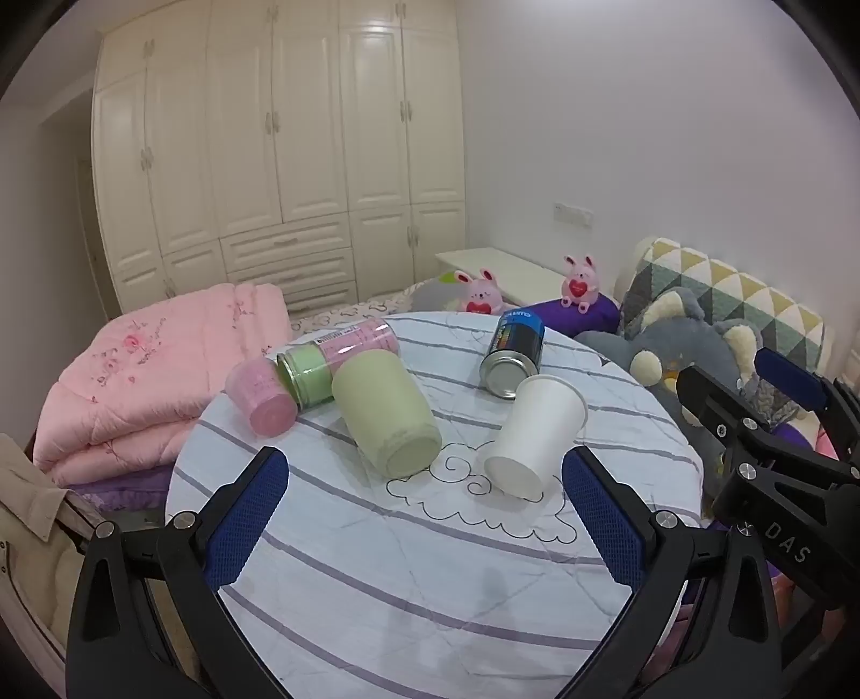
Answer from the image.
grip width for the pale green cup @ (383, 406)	7 cm.
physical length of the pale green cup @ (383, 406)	12 cm.
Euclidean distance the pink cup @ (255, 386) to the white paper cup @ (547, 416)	27 cm.
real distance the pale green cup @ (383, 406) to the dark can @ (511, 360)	14 cm.
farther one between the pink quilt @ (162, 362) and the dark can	The pink quilt.
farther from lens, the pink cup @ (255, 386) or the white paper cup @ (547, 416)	The pink cup.
